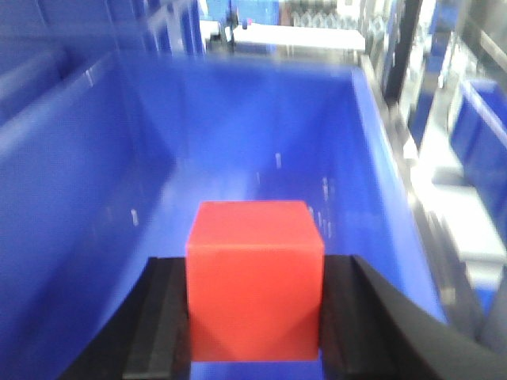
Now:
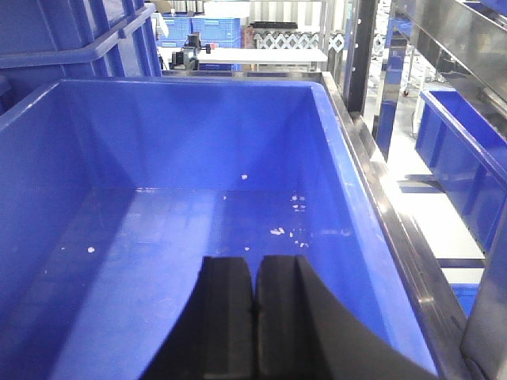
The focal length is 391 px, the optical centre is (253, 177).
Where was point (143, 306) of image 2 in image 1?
hidden
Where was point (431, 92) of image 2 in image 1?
[471, 84]
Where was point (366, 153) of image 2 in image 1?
[399, 143]
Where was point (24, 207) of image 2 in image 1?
[78, 170]
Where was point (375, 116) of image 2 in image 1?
[411, 105]
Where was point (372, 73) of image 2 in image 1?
[412, 60]
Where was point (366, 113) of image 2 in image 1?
[402, 101]
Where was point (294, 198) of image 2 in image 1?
[324, 179]
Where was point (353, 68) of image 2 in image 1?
[393, 55]
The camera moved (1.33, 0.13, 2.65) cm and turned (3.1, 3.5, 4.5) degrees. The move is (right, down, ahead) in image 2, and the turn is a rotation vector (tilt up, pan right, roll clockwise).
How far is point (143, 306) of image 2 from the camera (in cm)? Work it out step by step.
Match in image 1: hidden, so can't triangulate
Depth by eye ≈ 41.4 cm
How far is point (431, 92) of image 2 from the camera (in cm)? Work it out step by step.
Match in image 1: (471, 84)
Lens distortion: small
Without the rotation = (471, 84) rotated by (-3.1, -3.5, -4.5) degrees = (432, 93)
Disparity in x = 432 - 431 = 1 px, too small to triangulate
Depth by eye ≈ 103.5 cm
